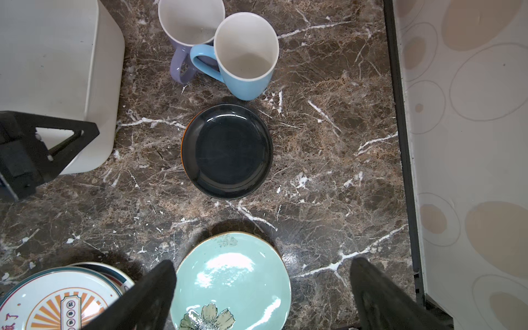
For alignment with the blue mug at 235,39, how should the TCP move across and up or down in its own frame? 3.7 cm left; 11.7 cm up.
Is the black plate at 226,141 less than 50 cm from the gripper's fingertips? Yes.
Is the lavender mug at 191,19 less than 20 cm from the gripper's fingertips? No.
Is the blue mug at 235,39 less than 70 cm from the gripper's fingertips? Yes.
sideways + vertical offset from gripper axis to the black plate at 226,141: 6.2 cm left; 2.6 cm down.
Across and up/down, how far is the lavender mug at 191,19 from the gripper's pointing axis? 11.1 cm left; 14.6 cm up.
